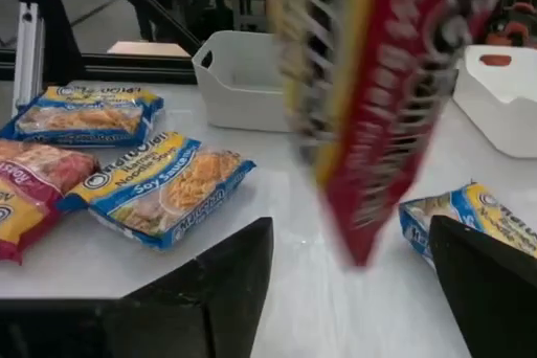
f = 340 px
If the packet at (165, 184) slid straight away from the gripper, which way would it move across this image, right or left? Left
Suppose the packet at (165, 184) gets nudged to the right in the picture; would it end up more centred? Yes
